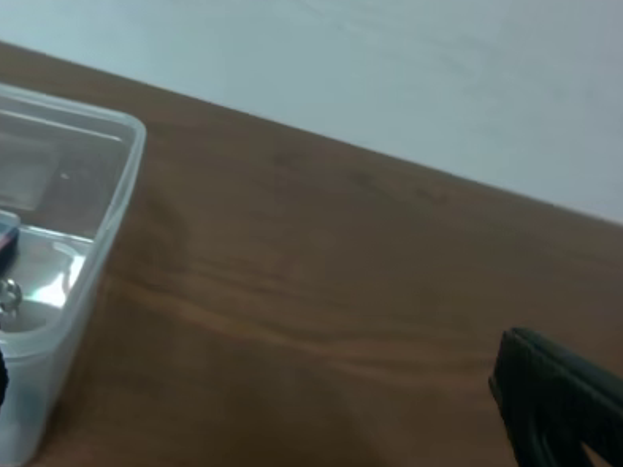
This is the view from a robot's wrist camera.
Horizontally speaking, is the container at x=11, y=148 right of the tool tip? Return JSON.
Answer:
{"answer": false}
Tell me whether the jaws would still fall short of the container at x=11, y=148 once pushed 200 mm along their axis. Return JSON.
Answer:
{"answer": true}
